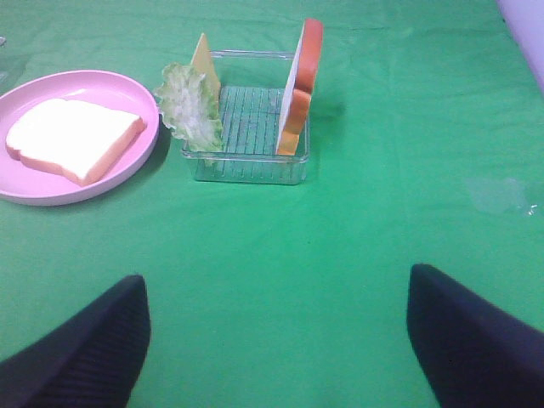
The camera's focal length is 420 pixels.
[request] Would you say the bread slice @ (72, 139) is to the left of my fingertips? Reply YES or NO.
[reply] YES
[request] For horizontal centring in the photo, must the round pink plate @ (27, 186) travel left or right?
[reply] Right
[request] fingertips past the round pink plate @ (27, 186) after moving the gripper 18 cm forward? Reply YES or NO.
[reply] NO
